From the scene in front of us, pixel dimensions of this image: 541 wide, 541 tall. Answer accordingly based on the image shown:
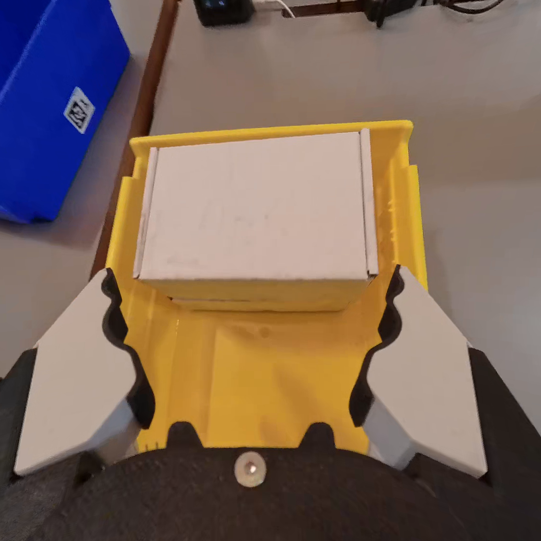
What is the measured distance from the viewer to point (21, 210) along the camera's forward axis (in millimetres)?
272

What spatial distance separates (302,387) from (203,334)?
0.357 feet

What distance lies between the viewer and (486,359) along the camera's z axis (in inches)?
3.17

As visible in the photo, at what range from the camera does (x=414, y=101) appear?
328mm

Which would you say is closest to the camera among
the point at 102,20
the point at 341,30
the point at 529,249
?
the point at 529,249

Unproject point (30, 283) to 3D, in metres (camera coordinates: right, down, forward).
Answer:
(-0.280, 0.017, 0.294)

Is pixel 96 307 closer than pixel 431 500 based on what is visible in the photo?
No

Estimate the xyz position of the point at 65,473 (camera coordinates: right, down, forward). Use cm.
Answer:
(-4.1, 4.0, 4.8)

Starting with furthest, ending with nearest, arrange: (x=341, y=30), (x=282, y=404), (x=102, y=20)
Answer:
(x=341, y=30), (x=102, y=20), (x=282, y=404)

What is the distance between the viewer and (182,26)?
15.85 inches

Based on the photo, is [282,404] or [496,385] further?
[282,404]

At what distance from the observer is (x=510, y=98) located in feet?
1.04

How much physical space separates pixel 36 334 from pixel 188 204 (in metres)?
0.25

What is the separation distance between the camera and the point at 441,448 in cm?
5.7

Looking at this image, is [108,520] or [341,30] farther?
[341,30]

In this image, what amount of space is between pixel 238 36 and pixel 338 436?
19.61 inches

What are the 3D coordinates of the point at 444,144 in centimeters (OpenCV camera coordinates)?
(18.4, -13.2, 30.8)

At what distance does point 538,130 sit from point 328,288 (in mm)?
307

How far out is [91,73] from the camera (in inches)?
12.93

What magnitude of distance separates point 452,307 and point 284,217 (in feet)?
0.63

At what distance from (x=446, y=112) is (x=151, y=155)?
1.039 feet

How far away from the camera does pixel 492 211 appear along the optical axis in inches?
11.07

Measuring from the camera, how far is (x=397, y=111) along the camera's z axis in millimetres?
326
